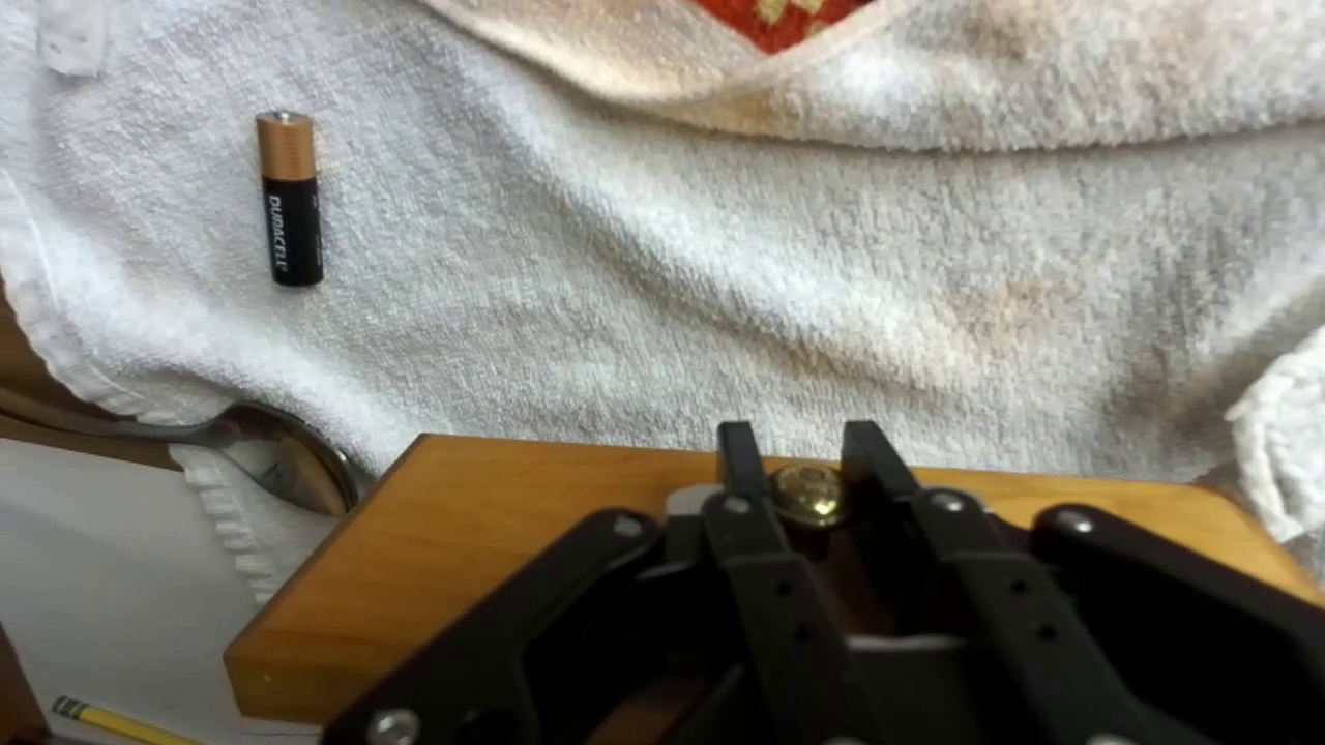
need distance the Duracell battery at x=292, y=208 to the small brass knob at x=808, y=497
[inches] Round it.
Somewhere around 7 inches.
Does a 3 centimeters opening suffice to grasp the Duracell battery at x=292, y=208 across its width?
yes
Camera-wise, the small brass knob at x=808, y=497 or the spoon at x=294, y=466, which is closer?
The nearer one is the small brass knob.
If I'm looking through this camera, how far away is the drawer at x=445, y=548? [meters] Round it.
0.16 meters, roughly.
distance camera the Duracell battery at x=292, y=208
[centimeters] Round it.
It's roughly 22 centimeters from the lens.
